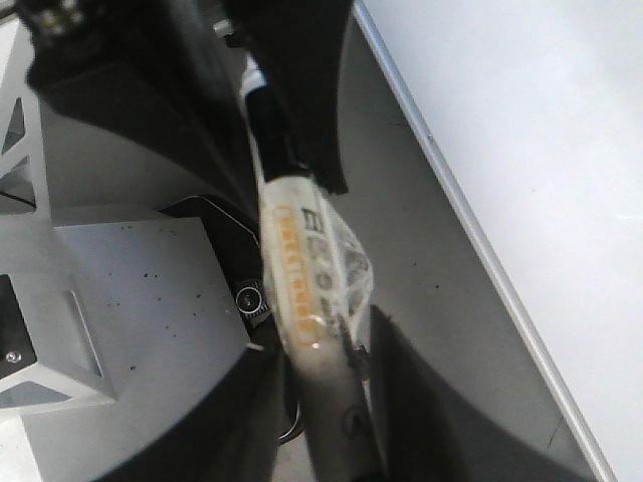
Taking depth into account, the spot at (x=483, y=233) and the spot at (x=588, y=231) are 4 inches apart.
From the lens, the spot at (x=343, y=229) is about 5 inches away.
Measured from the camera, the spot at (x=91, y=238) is 25 inches away.
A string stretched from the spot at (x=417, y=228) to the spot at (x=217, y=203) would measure 17 inches.
